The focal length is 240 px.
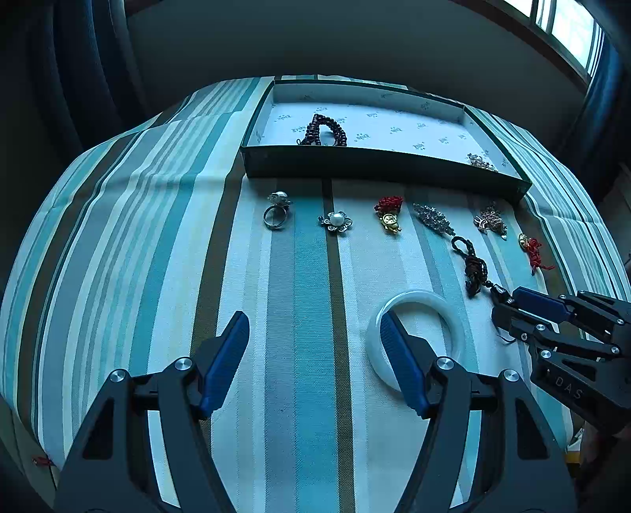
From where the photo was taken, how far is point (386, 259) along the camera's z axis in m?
0.175

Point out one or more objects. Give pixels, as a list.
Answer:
- bangle [418, 336]
- ring [276, 213]

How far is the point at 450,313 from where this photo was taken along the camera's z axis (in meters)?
0.145

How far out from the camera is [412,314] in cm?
15.2

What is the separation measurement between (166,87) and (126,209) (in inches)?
29.27

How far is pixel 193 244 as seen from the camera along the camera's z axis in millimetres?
177

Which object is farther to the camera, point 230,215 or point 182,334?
point 230,215

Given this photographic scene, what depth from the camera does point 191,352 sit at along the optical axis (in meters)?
0.132

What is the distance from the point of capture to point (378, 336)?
13.9cm

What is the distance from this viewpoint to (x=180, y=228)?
0.607 ft

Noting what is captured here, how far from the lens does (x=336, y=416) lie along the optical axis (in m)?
0.117

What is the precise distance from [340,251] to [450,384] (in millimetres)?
125

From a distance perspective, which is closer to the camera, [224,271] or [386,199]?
[224,271]

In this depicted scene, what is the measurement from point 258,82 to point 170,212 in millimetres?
427

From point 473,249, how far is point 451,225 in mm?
32

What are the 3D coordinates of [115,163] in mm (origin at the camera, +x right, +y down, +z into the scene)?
(-291, -135, 246)

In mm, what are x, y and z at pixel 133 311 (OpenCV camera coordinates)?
(-137, 42, 142)

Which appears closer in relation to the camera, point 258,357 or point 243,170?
point 258,357
